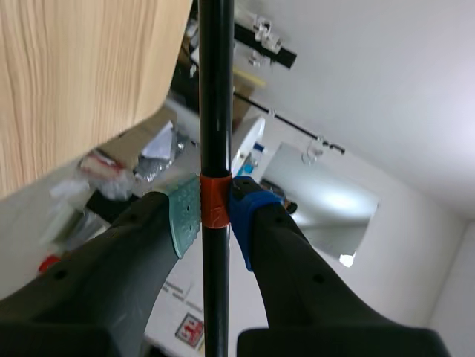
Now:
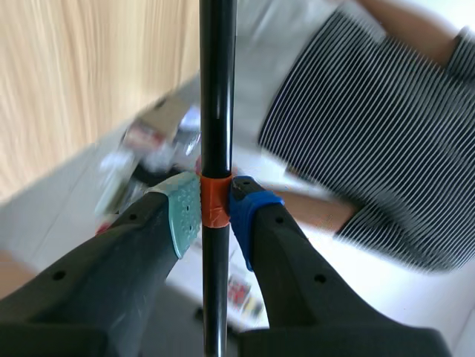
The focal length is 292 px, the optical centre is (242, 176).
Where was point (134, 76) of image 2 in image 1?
[83, 114]
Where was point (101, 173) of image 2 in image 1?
[51, 202]
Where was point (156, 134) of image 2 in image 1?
[115, 163]
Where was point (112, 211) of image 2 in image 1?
[62, 242]
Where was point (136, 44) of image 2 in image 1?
[86, 85]
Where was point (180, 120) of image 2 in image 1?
[143, 148]
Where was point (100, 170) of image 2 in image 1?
[50, 199]
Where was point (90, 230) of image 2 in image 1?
[33, 263]
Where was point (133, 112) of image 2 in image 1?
[81, 149]
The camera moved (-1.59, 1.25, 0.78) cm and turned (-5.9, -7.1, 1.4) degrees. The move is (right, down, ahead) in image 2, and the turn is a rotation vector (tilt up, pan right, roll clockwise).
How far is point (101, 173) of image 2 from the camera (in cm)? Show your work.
Same point in image 1: (51, 202)
Lens distortion: small
Without the rotation = (51, 202) rotated by (5.9, 7.1, -1.4) degrees = (100, 175)
Parallax in y = 175 − 173 = 2 px, too small to triangulate
Depth by eye ≈ 168.4 cm
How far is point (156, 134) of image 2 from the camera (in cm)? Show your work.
Same point in image 1: (115, 163)
Lens distortion: small
Without the rotation = (115, 163) rotated by (5.9, 7.1, -1.4) degrees = (154, 136)
Parallax in x = 154 − 156 = -2 px, too small to triangulate
Depth by eye ≈ 173.7 cm
